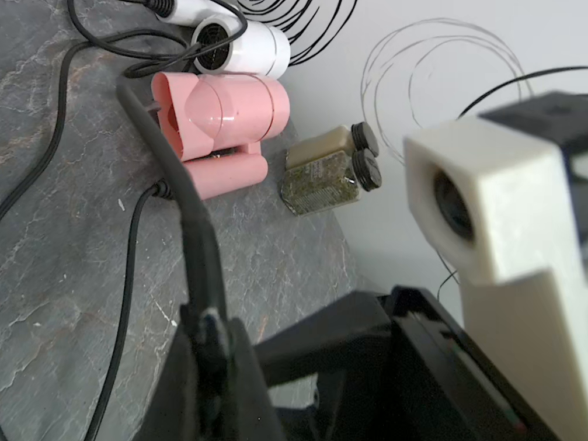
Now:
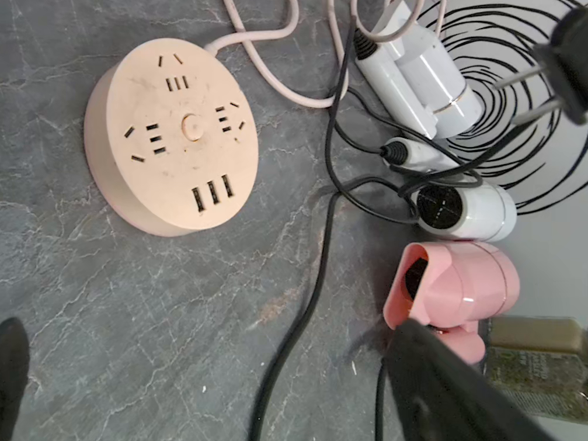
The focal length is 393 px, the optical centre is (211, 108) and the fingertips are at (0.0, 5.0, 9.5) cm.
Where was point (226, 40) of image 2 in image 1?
out of view
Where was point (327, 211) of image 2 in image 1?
[76, 60]
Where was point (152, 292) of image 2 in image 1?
out of view
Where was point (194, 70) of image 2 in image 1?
out of view
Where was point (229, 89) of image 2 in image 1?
out of view
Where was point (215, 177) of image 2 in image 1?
out of view
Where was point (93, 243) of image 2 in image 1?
out of view
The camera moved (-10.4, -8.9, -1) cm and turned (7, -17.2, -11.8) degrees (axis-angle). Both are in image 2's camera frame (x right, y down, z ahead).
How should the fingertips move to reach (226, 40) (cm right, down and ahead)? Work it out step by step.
Match in image 1: out of view, so can't triangulate
Depth ≈ 29.4 cm
Right of the camera ≈ 1.1 cm
Down from the camera ≈ -4.8 cm
Offset = (right, down, depth) − fingertips = (1.1, -4.8, 29.4) − (0.0, 5.0, 9.5) = (1.1, -9.8, 19.9) cm
Between the fingers? no
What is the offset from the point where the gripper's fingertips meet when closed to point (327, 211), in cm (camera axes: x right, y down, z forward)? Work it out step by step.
Match in image 1: (76, 60)
Lens distortion: small
Without the rotation = (76, 60) rotated by (-7, 17.2, 11.8) degrees = (206, 96)
Parallax in x = 206 − 327 = -121 px
Pixels from centre = 206 − 211 = -5 px
Depth = (focal length × move right − pixels from centre × move ahead) / parallax = (393 × (-10.4) − (-5) × (-1)) / (-121) = (-4087.2 − 5) / (-121) = -4092.2 / (-121) = 33.8 cm
Right of the camera ≈ 10.1 cm
Down from the camera ≈ 8.3 cm
Offset = (right, down, depth) − fingertips = (10.1, 8.3, 33.8) − (0.0, 5.0, 9.5) = (10.1, 3.3, 24.3) cm
Between the fingers? no
